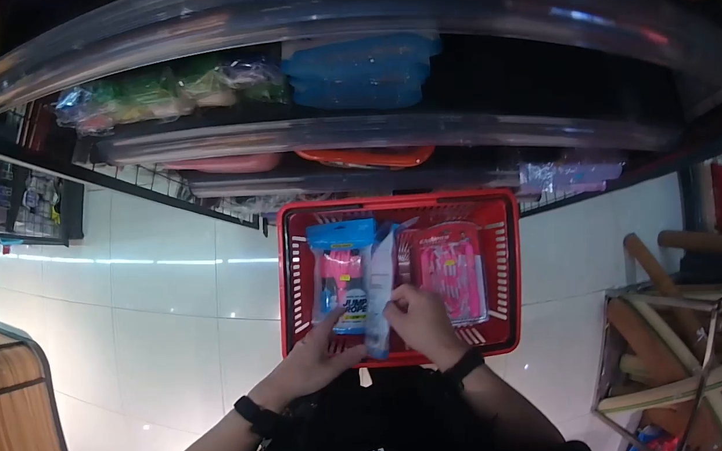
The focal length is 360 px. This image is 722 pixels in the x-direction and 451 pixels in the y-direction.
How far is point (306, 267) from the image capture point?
2.484ft

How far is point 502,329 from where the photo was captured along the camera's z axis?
0.68m

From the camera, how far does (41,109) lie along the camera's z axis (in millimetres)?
325

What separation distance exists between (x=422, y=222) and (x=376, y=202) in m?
0.26

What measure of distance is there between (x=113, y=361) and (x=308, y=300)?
1306mm

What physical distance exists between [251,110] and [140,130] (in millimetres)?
179

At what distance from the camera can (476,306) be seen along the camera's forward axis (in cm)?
72.8

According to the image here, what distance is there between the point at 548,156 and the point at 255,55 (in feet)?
1.79

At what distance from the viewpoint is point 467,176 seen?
813 millimetres

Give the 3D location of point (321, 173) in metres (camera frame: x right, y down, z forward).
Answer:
(-0.083, -0.110, 0.752)

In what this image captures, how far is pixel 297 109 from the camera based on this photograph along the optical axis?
0.38m

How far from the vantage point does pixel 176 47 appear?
7.41 inches

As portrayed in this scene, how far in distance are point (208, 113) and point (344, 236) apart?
45.1cm

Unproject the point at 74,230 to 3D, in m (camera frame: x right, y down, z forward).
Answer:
(-1.374, 0.047, 1.322)

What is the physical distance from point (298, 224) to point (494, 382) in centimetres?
50.7

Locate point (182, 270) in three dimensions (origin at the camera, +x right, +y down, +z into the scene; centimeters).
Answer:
(-74.3, 20.0, 135.9)

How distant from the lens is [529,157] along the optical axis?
2.013 ft

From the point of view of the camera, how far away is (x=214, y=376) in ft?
4.35
